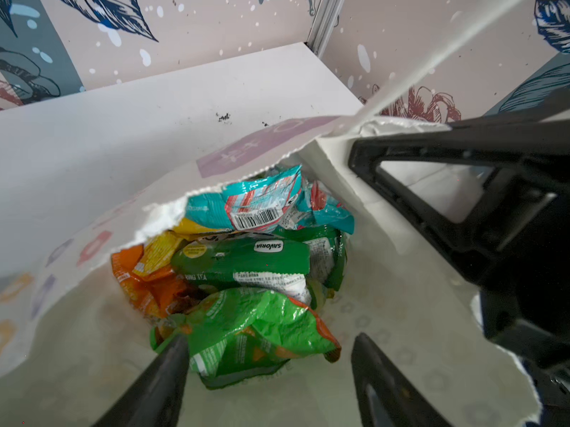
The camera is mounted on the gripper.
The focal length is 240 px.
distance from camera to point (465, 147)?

0.098 metres

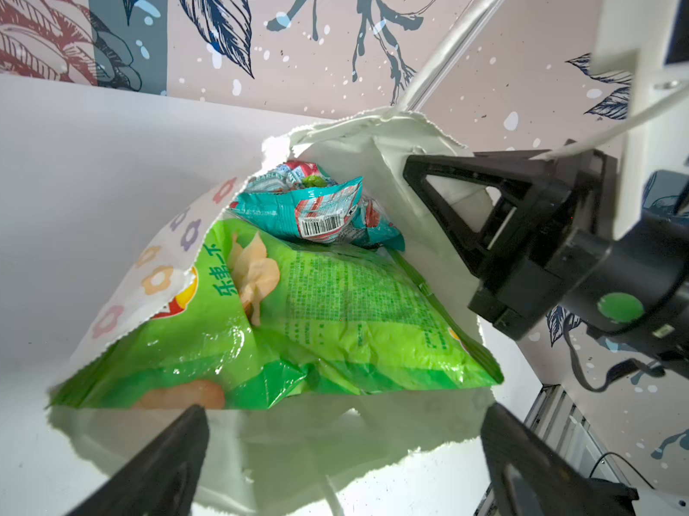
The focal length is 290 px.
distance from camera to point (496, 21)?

0.608 metres

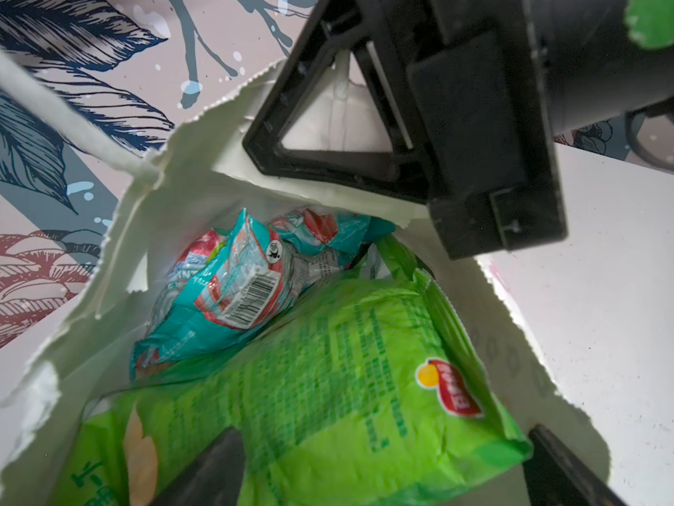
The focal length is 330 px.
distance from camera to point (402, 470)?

0.083 metres

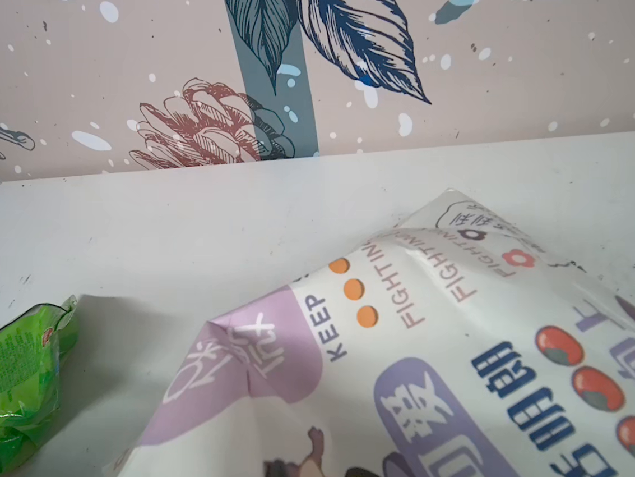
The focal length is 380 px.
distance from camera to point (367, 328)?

0.148 metres

